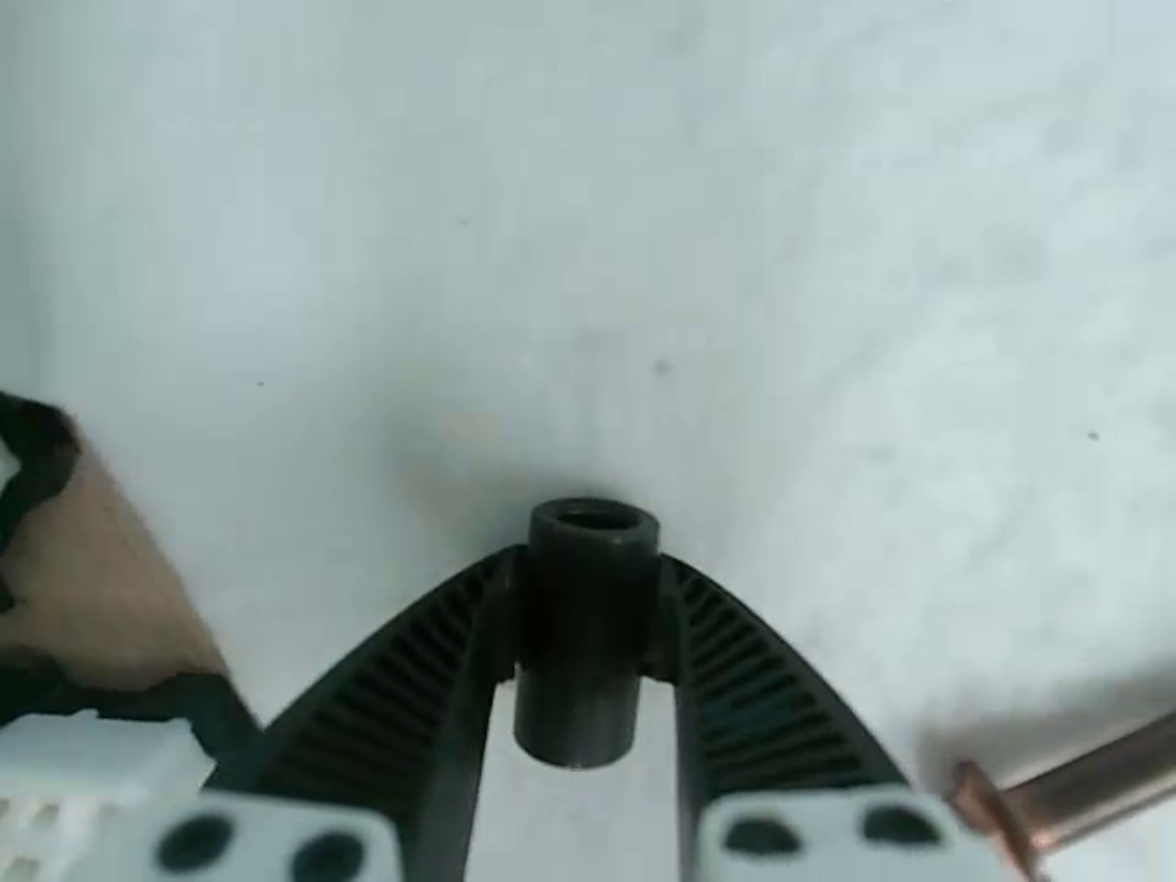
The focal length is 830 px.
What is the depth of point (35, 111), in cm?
11.2
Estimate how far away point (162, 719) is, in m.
0.128
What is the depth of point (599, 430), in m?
0.120
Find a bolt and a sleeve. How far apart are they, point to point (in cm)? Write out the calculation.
Bolt: pixel (1075, 792), depth ≈ 12.2 cm
Sleeve: pixel (588, 645), depth ≈ 11.6 cm
Gap in the image plane ≈ 7.5 cm
Depth gap = 12.2 - 11.6 = 0.6 cm
Distance = sqrt(gap in the image plane^2 + depth gap^2) = sqrt(7.5^2 + 0.6^2) = 7.5 cm
